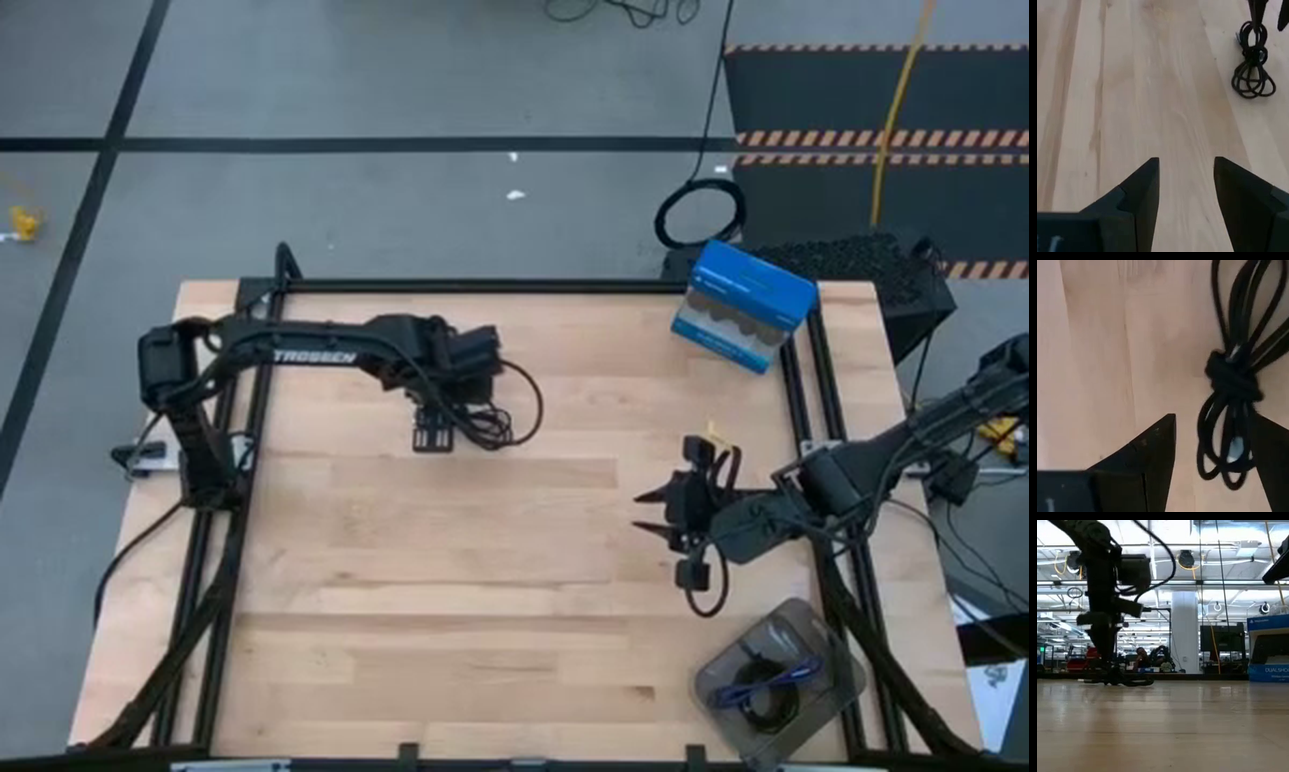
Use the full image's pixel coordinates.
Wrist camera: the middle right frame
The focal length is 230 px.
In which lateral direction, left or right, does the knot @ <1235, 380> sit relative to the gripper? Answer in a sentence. The side of the gripper that the knot @ <1235, 380> is on is the right.
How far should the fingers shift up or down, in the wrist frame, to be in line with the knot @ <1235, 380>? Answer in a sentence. The vertical component of the knot @ <1235, 380>'s offset from the gripper axis, in the wrist image, is 0.016 metres up.
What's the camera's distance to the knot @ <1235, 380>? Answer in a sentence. By my estimate, the knot @ <1235, 380> is 0.128 metres from the camera.
